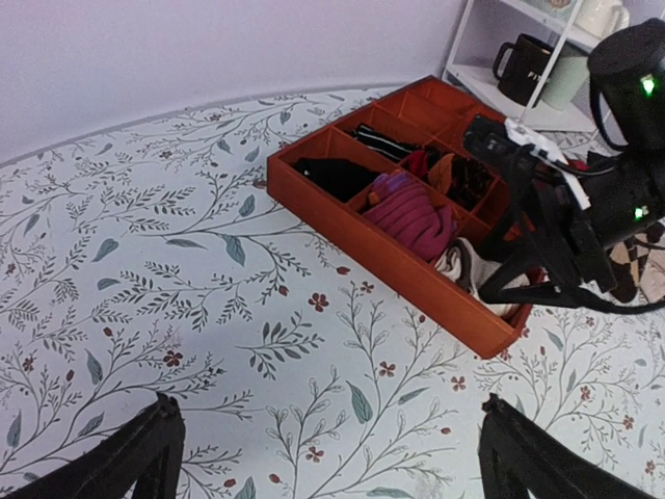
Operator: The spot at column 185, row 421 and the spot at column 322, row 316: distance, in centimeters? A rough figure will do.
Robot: About 14 cm.
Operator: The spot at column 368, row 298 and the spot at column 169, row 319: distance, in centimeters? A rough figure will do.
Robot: About 17 cm.
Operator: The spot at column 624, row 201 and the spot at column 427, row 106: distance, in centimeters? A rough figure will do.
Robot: About 32 cm.
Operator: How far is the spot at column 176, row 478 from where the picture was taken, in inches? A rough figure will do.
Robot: Roughly 3 in.
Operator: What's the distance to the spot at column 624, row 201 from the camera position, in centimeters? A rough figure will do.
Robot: I'd say 17 cm.
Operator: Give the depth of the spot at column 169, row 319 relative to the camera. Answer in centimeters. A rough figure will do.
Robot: The spot at column 169, row 319 sits about 27 cm away.
